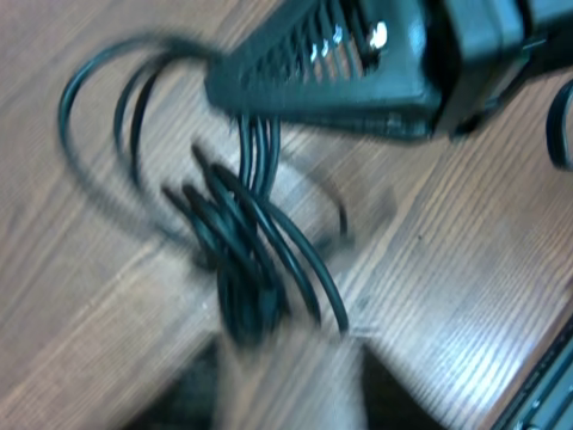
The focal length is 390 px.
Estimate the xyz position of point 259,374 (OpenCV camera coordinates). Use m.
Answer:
(-0.025, 0.152, 0.370)

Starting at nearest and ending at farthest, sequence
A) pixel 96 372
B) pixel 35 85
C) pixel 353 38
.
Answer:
pixel 353 38, pixel 96 372, pixel 35 85

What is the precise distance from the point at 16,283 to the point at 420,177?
1.362ft

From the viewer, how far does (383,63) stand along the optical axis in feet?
0.378

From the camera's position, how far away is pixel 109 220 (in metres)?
0.387

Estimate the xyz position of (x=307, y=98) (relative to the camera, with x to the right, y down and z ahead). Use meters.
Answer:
(0.007, -0.038, 0.126)

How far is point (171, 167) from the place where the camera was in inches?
15.62

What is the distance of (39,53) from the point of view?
1.351ft

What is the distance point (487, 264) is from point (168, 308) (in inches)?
12.66

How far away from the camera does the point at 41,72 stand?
40.9cm

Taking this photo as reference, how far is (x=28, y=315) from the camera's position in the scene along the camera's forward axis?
1.221 ft

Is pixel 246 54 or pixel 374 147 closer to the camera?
pixel 246 54

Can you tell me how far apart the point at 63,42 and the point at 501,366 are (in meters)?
0.561

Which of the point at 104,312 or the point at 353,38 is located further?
the point at 104,312

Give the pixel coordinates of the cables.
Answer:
[252, 239]

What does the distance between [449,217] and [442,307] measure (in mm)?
91

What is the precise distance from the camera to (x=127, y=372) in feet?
1.204

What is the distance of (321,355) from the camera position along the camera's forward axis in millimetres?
373
